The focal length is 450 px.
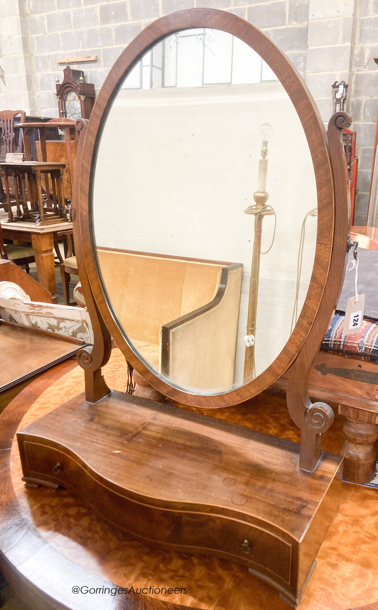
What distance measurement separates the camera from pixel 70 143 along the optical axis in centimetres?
321

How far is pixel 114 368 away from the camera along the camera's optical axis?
1.14 meters

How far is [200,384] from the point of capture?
709mm

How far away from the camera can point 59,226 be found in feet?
9.26

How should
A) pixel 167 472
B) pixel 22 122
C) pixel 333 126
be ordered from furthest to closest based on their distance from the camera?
pixel 22 122, pixel 167 472, pixel 333 126

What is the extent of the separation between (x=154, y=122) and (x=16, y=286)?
1.26m

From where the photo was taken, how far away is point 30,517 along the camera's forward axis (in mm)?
710

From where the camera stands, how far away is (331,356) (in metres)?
0.76

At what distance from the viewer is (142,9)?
385cm

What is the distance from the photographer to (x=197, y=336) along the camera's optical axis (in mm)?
697

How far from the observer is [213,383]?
27.4 inches

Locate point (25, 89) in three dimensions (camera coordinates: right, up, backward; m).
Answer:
(-1.77, 2.34, -4.84)

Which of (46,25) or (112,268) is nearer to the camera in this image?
(112,268)

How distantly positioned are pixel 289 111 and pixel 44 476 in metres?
0.68

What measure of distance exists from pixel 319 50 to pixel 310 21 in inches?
7.5

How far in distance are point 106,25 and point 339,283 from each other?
14.6ft

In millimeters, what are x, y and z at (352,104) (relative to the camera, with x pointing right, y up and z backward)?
(1119, 1376, -3062)

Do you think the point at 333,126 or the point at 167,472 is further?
the point at 167,472

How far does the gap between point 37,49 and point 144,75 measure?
4.99 meters

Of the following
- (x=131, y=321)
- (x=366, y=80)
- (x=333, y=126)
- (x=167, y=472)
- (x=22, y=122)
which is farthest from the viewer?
(x=22, y=122)

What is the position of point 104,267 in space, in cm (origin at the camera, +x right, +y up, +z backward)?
(-15, 6, -77)

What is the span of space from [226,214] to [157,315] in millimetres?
208

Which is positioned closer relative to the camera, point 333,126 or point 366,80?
point 333,126
